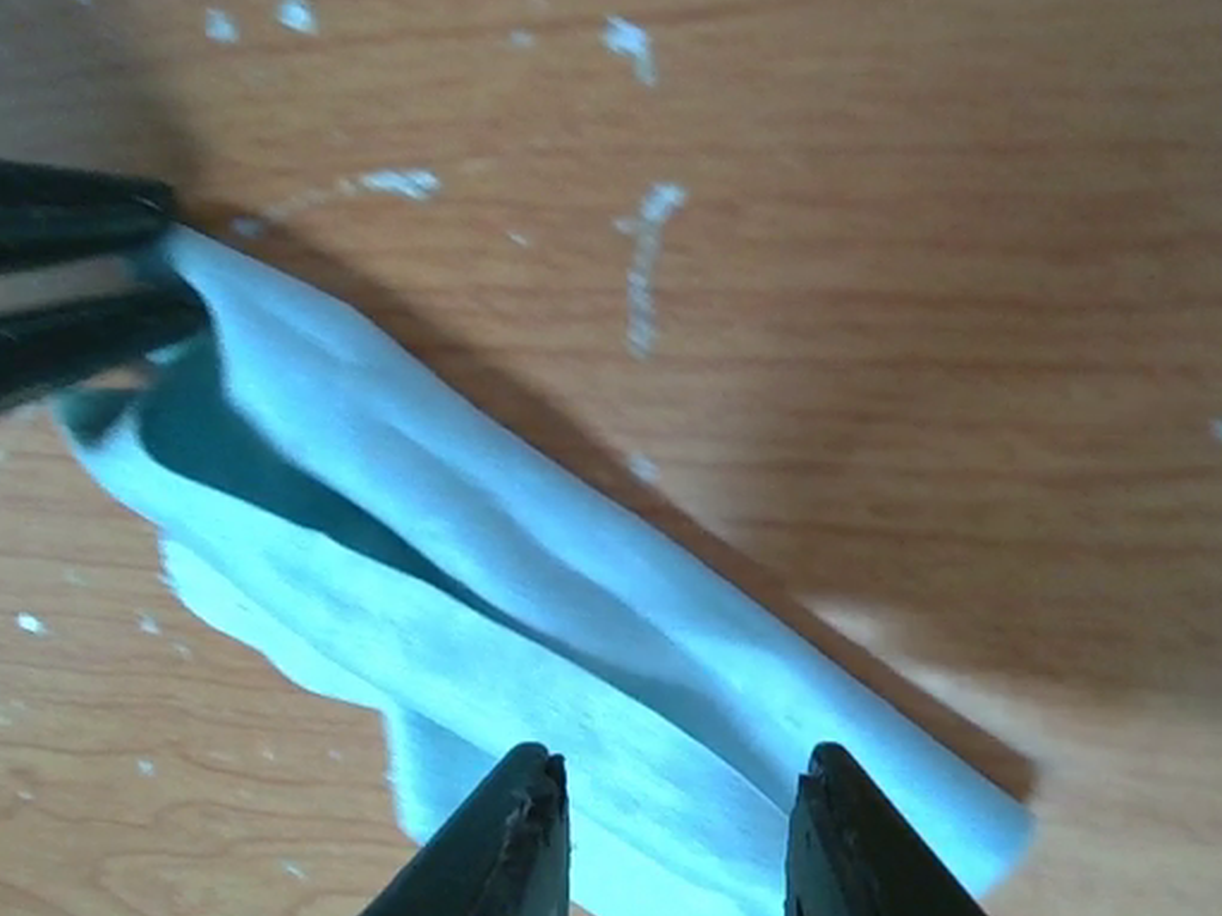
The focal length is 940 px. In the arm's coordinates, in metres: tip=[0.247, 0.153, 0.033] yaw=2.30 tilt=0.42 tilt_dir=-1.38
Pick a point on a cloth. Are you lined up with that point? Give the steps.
Cloth: pixel (522, 608)
Where the gripper would land: (740, 683)
Gap right in the picture: about -0.025 m
Gap up in the picture: about 0.009 m
Picture right, in the arm's axes = (cos(yaw), sin(yaw)) = (cos(2.30), sin(2.30)) = (-0.666, 0.746)
Picture up, in the arm's axes = (-sin(yaw), cos(yaw)) = (-0.746, -0.666)
Move = gap right * picture right + gap up * picture up = -0.025 * (-0.666, 0.746) + 0.009 * (-0.746, -0.666) = (0.010, -0.025) m
Target = tip + move = (0.247, 0.153) + (0.010, -0.025) = (0.257, 0.128) m
Length of the move = sqrt(0.010^2 + (-0.025)^2) = 0.027 m
Lined up (within 0.02 m)? 0.027 >= 0.02, so no
